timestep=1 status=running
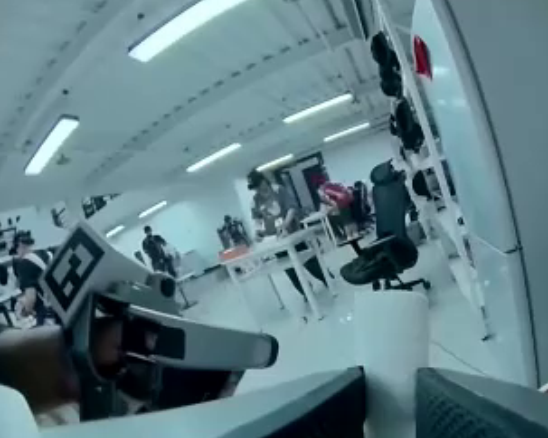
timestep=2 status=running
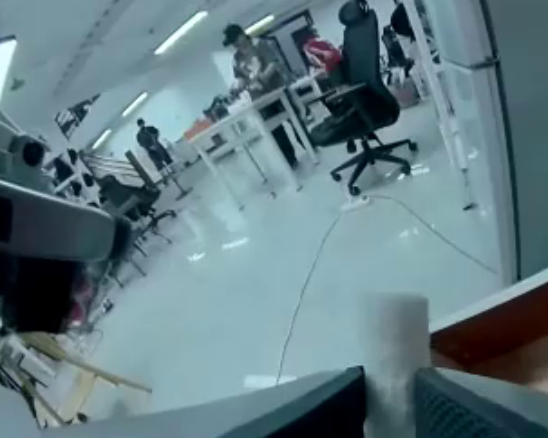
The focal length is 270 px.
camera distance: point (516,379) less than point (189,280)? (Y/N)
Y.
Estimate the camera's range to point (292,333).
About 1.14 meters.
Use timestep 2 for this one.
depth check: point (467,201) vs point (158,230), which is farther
Point (158,230).
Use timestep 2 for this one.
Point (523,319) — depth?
About 0.18 meters.
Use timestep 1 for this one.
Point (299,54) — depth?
About 3.29 meters.
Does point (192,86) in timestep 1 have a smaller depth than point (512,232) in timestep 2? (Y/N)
N.
